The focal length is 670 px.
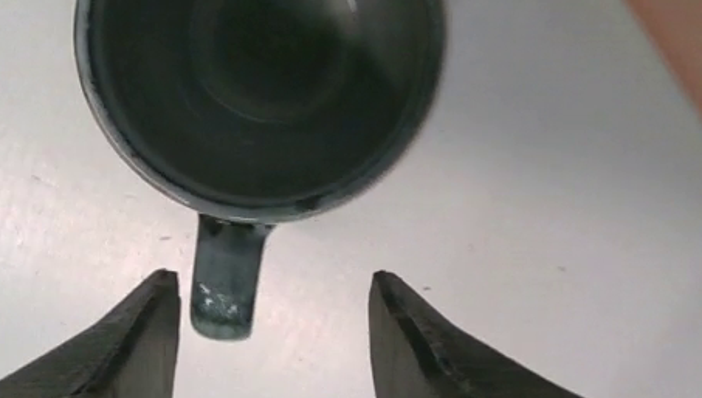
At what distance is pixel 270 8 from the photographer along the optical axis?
0.210 metres

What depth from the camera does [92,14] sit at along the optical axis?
13.6 cm

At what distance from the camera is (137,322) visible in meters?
0.104

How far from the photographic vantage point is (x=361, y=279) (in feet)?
0.827

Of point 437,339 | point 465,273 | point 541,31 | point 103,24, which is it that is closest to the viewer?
point 437,339

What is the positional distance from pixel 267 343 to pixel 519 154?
0.117 metres

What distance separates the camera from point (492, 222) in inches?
9.84

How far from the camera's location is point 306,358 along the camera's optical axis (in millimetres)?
259

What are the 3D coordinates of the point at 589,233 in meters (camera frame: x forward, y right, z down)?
(0.253, 0.086, 0.013)

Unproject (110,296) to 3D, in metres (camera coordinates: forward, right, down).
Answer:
(0.247, -0.092, 0.037)

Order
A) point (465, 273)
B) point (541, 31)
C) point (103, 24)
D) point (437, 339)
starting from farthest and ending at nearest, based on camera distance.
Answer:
point (465, 273) → point (541, 31) → point (103, 24) → point (437, 339)

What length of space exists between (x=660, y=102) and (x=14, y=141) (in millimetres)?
229

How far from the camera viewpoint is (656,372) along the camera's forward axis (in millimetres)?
269

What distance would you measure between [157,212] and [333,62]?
86 millimetres

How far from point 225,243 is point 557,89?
14.0 centimetres

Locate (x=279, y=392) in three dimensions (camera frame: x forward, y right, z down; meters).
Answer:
(0.262, -0.029, 0.077)

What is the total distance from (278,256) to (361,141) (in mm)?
93

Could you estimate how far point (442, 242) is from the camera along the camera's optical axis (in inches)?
9.86

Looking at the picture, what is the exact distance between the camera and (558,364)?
0.872ft

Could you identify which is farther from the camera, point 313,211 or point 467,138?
point 467,138

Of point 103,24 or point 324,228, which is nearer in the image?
point 103,24

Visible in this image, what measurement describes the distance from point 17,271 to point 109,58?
0.137m
